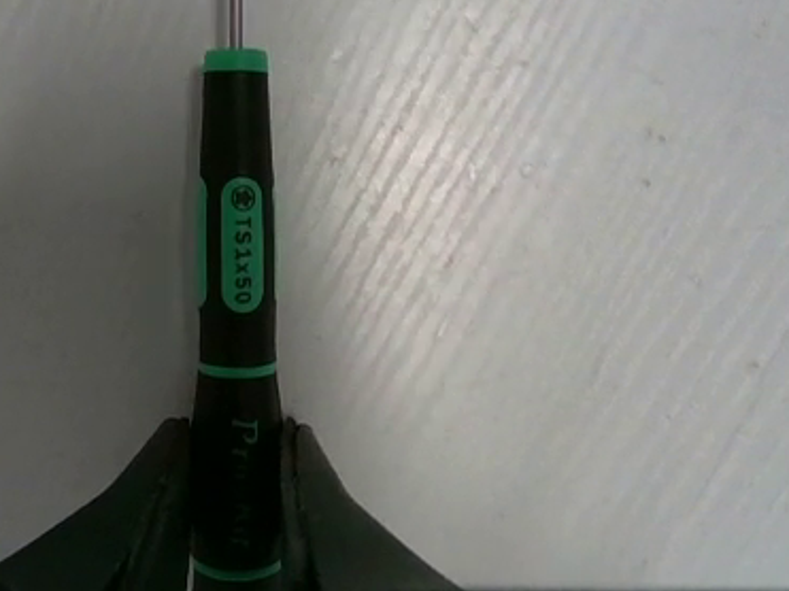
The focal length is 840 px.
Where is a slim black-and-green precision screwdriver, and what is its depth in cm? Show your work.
Pixel: (237, 251)
Edge pixels: (198, 233), (272, 234)
Size in pixels = √((272 - 198)² + (234 - 233)²) = 74 px
Physical size ≈ 1.2 cm
Depth = focal length × physical size / size in pixels = 840 × 1.2 / 74 = 13.6 cm
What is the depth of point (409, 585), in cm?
7.8
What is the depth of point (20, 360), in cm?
14.9
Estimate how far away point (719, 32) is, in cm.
14.0
